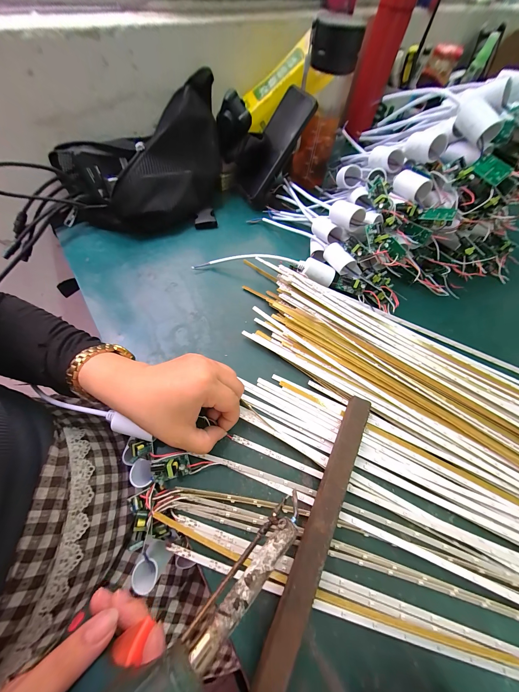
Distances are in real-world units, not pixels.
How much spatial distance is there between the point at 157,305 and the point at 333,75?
449 millimetres

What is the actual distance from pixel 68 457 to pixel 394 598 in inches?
13.78

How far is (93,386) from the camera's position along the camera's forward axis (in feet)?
0.694

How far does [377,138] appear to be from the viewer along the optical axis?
1.273ft

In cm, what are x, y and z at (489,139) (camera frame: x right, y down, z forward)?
(26.4, -23.8, 26.3)

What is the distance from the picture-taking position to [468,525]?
21.8 cm

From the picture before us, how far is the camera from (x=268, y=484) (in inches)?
8.92

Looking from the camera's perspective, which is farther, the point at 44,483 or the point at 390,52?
the point at 390,52

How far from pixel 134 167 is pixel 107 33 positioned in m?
0.148

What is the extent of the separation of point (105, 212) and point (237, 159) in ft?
0.805

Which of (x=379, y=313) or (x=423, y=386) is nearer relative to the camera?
(x=423, y=386)

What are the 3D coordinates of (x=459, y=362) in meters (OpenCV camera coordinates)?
(0.255, 0.021, 0.292)

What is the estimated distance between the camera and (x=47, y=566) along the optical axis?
0.715ft

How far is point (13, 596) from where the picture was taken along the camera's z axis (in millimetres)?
199

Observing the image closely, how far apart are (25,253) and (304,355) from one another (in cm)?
46.2

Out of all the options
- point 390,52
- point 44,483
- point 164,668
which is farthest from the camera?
point 390,52

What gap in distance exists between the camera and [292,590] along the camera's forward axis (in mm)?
180

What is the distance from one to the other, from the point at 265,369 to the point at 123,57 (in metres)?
0.483

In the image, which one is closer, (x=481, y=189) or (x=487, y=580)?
(x=487, y=580)

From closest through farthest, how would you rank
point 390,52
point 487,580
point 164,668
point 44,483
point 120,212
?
point 164,668
point 487,580
point 44,483
point 120,212
point 390,52

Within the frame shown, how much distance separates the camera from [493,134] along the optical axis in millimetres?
259

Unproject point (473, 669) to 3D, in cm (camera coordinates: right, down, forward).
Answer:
(16.4, 24.8, 17.6)

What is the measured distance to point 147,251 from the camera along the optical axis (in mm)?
368
